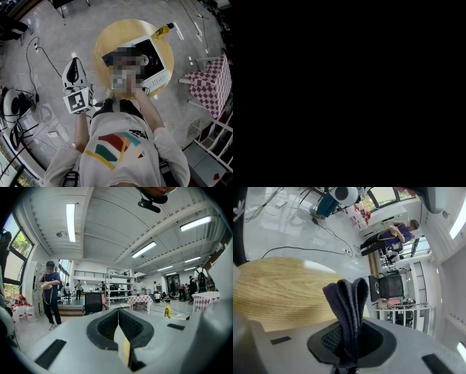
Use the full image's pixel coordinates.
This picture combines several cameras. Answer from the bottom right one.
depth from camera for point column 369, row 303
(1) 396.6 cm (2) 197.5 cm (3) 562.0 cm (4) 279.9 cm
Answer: (2)
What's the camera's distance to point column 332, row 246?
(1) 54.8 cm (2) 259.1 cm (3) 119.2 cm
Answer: (3)
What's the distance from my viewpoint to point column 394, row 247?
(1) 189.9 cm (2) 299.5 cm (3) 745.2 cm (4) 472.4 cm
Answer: (2)
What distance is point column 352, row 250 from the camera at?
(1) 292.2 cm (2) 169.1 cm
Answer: (2)
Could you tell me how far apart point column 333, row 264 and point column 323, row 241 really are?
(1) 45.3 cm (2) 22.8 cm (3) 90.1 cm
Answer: (1)
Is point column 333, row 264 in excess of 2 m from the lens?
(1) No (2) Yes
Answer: (1)
